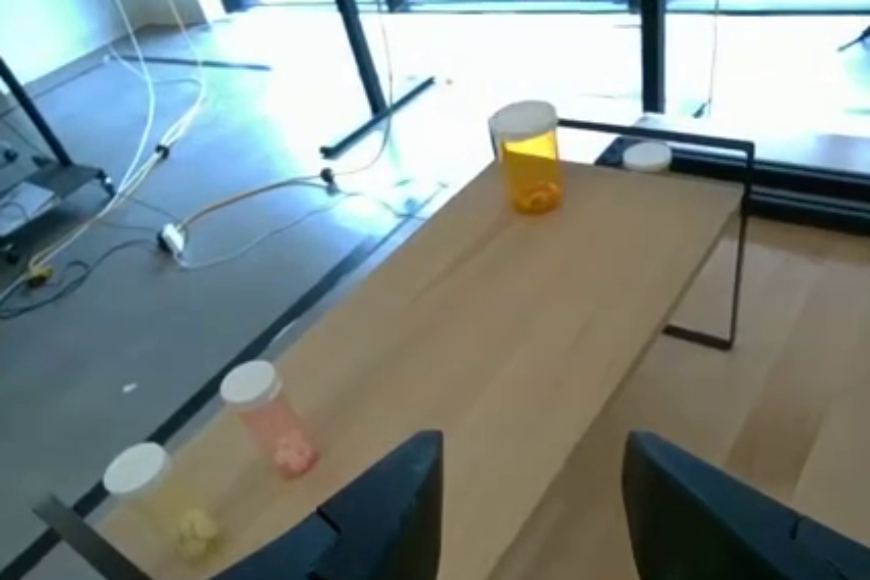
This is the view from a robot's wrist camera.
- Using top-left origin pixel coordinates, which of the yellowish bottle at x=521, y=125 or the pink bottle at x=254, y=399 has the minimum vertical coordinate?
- the yellowish bottle
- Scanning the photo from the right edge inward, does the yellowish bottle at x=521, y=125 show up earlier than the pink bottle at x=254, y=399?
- yes
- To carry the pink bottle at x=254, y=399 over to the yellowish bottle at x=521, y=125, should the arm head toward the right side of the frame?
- yes
